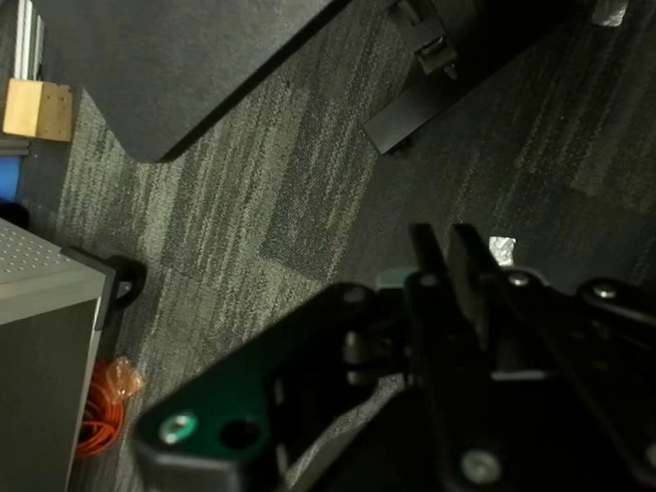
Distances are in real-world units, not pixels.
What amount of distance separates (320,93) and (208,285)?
0.512 meters

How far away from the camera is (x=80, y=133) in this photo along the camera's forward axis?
126.3 centimetres

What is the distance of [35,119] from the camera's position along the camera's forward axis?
3.885ft

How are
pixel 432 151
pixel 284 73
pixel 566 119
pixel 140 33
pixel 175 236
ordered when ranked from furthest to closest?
pixel 175 236 → pixel 284 73 → pixel 432 151 → pixel 566 119 → pixel 140 33

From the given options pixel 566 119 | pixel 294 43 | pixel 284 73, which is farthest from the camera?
pixel 284 73

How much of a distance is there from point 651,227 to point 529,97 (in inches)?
12.19

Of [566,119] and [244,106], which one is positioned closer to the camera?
[566,119]

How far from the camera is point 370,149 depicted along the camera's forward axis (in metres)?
0.981

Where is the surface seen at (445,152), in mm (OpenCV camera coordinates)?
(223, -178, 924)

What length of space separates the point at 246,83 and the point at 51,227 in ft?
4.134

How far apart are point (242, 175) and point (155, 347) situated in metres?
0.504

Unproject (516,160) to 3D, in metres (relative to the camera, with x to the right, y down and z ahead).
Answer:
(0.344, -0.156, 0.879)

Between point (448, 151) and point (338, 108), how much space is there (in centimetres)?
23.7

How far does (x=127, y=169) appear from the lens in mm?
1225

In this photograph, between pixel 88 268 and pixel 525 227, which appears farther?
pixel 88 268

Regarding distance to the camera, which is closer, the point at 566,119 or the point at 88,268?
the point at 566,119

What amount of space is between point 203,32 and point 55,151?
3.929 feet

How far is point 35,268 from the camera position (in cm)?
103.0

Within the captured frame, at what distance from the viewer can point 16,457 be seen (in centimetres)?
107.4

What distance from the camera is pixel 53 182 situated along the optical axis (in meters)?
1.323

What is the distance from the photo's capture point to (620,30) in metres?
0.786

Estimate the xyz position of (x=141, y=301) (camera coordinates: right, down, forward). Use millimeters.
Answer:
(-456, 136, 1275)

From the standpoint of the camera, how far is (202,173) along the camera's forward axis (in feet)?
3.751
